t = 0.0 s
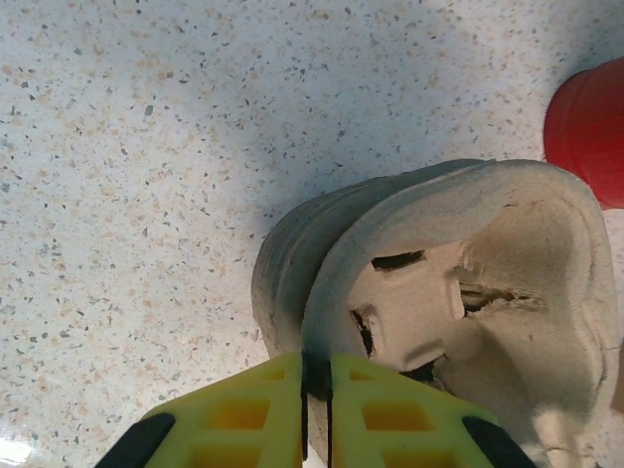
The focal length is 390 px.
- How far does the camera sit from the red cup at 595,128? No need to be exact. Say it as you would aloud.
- Twenty-one centimetres.
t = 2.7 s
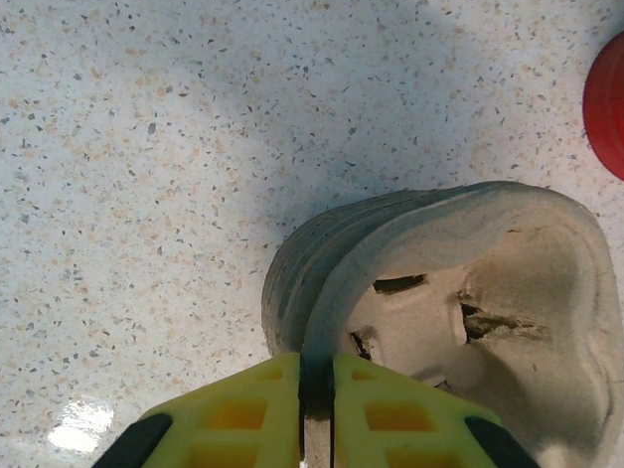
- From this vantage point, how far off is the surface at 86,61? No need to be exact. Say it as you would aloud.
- Seventeen centimetres.
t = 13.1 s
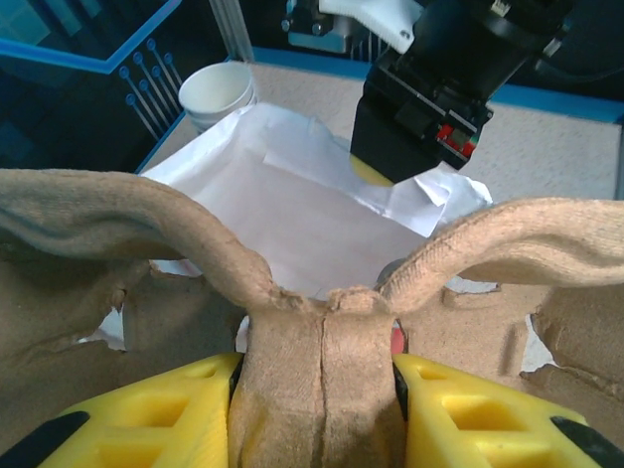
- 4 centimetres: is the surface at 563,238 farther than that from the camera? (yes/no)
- Yes.
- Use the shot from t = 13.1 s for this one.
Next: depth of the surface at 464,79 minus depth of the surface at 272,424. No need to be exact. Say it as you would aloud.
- Twelve centimetres.
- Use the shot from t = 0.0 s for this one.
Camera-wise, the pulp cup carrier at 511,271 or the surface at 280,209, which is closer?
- The pulp cup carrier at 511,271.
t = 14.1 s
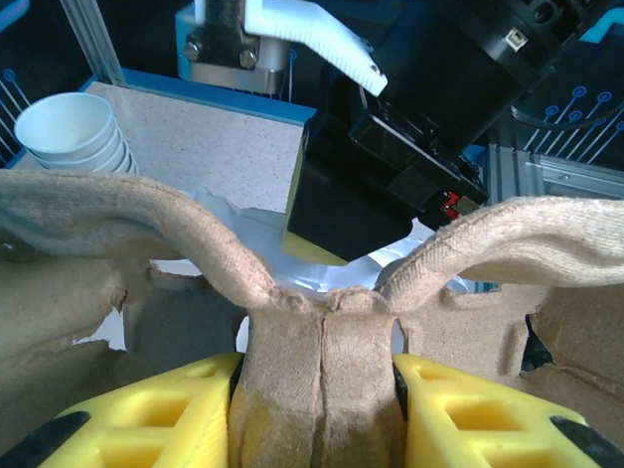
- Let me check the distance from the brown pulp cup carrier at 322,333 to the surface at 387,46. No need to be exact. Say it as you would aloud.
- Twelve centimetres.
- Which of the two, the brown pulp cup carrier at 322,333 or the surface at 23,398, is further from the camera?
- The surface at 23,398.
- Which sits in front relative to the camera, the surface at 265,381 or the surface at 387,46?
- The surface at 265,381.
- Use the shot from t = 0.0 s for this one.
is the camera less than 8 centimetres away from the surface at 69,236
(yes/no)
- No.
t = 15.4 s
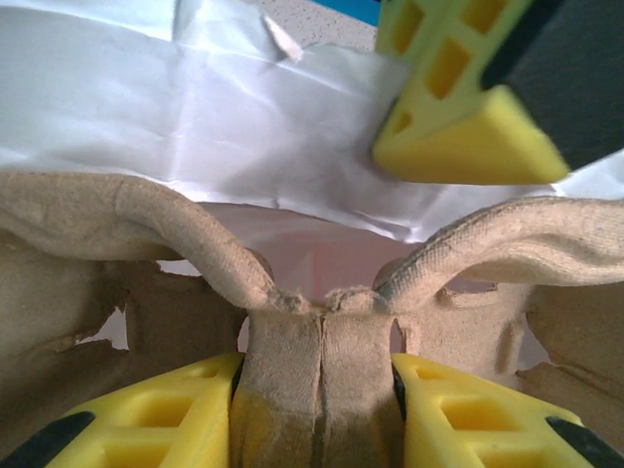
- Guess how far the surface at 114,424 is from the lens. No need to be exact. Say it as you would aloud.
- Six centimetres.
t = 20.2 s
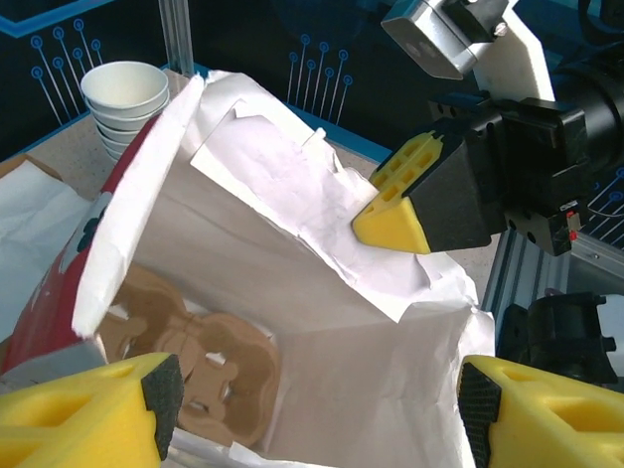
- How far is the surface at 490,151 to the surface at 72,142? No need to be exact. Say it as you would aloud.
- Sixty-four centimetres.
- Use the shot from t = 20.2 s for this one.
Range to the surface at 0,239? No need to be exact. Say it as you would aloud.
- Forty-four centimetres.
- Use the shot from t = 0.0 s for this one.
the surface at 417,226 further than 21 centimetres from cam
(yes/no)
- No.
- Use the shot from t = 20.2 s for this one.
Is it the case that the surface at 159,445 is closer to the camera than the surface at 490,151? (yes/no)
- Yes.
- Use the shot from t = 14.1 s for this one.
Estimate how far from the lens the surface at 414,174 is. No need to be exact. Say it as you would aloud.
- Thirteen centimetres.
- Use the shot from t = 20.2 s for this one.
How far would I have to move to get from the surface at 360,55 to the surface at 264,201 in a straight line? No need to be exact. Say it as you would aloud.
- Fifty-two centimetres.
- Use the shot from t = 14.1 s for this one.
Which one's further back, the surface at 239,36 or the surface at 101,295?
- The surface at 239,36.
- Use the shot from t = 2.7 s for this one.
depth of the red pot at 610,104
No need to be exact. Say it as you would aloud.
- Twenty centimetres.
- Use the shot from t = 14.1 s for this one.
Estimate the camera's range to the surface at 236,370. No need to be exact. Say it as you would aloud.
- Eight centimetres.
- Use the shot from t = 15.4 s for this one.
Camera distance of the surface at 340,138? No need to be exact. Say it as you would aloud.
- Nine centimetres.
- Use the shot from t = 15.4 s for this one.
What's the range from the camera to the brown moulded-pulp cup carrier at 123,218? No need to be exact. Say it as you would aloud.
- Seven centimetres.
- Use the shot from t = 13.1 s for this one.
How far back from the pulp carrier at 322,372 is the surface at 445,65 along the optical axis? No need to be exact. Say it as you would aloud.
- Twelve centimetres.
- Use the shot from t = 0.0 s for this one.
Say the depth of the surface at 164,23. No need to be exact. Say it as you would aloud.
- Eighteen centimetres.
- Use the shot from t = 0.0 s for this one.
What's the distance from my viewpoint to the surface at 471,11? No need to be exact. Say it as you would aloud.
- Twenty-two centimetres.
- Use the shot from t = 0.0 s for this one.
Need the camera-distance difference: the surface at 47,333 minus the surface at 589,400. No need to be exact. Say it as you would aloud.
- Five centimetres.
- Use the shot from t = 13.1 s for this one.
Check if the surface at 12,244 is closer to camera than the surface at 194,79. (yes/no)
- Yes.
